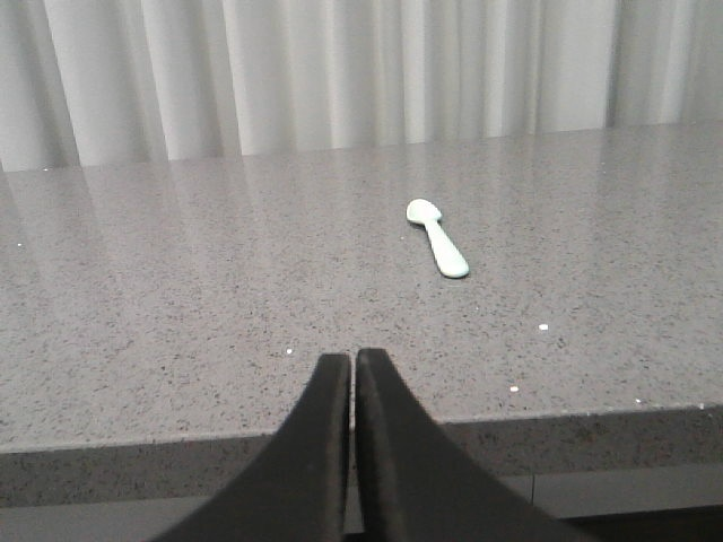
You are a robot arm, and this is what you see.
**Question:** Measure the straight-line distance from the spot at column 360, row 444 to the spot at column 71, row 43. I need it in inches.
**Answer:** 35.6 in

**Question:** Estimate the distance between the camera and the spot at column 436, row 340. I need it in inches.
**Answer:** 13.9 in

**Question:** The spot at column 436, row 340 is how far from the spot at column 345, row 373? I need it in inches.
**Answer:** 10.1 in

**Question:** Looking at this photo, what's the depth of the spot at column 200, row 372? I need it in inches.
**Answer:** 13.5 in

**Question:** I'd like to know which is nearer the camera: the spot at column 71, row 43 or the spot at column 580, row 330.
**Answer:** the spot at column 580, row 330

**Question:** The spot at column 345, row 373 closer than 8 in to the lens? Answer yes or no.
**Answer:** yes

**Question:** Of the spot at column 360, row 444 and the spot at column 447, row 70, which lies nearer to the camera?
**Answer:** the spot at column 360, row 444

